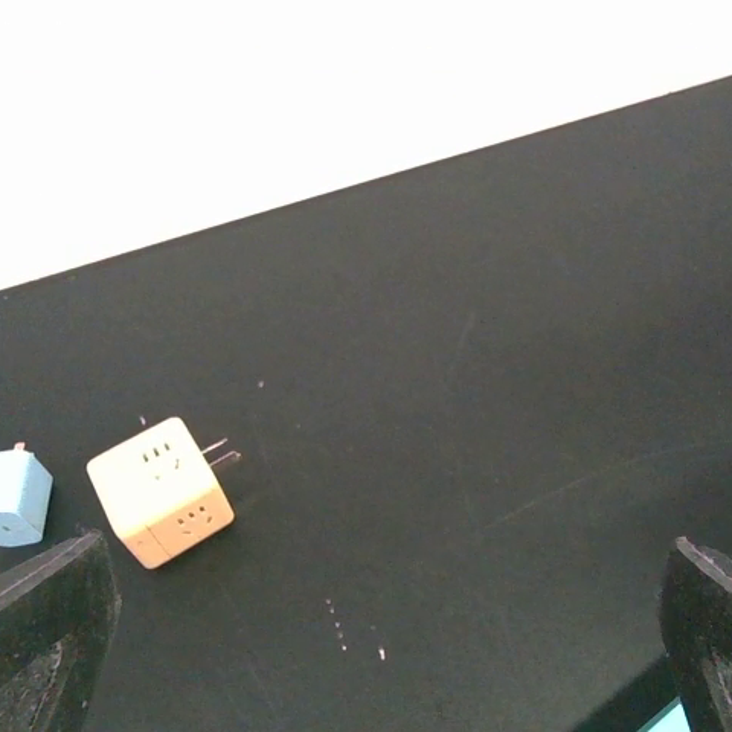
| distance, fingertips to the plug located at 157,487 | 25.9 cm |
